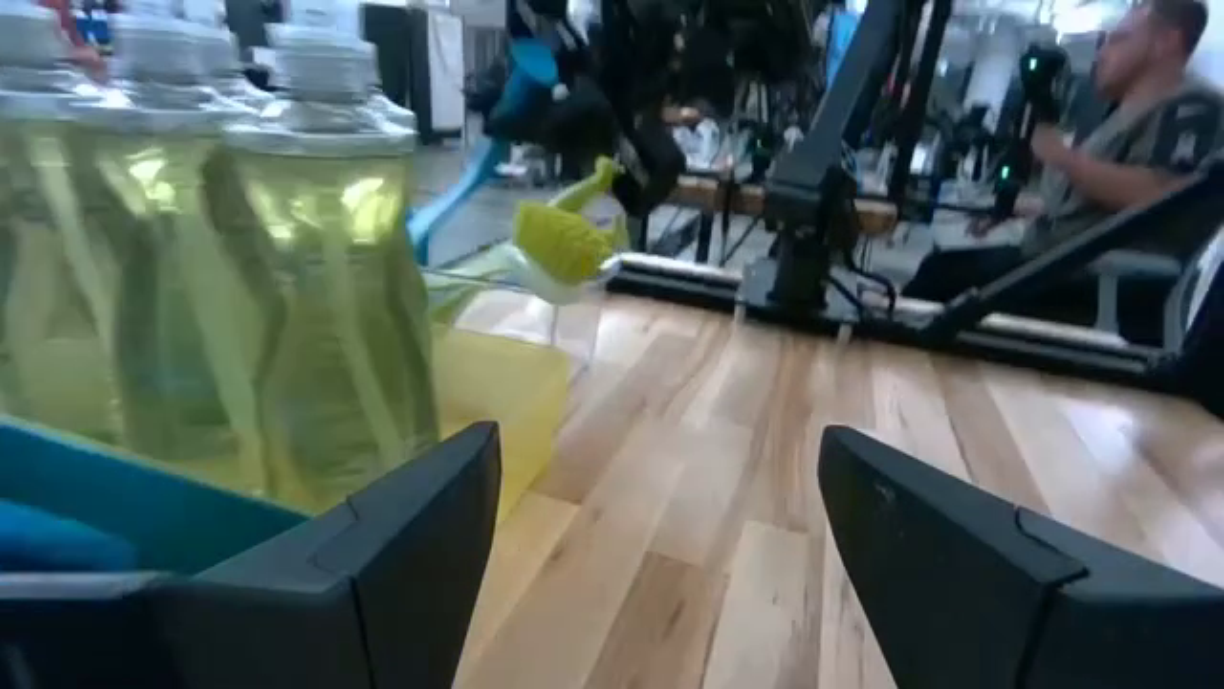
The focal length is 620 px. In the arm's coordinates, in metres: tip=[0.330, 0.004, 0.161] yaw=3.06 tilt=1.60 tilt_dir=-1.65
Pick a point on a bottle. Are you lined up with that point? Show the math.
Bottle: at (320, 152)
Going straight down, the gripper lands: below the image
Error right in the image ≈ -0.116 m
Error up in the image ≈ 0.121 m
Image right, in the arm's axes = (cos(yaw), sin(yaw)) = (cos(3.06), sin(3.06)) = (-0.997, 0.082)
Image up, in the arm's axes = (-sin(yaw), cos(yaw)) = (-0.082, -0.997)
Move = error right × image right + error up × image up = -0.116 × (-0.997, 0.082) + 0.121 × (-0.082, -0.997) = (0.106, -0.130) m
Target = tip + move = (0.330, 0.004) + (0.106, -0.130) = (0.436, -0.126) m
Length of the move = √(0.106² + (-0.130)²) = 0.168 m
Lined up (within 0.02 m)? 0.168 ≥ 0.02, so no
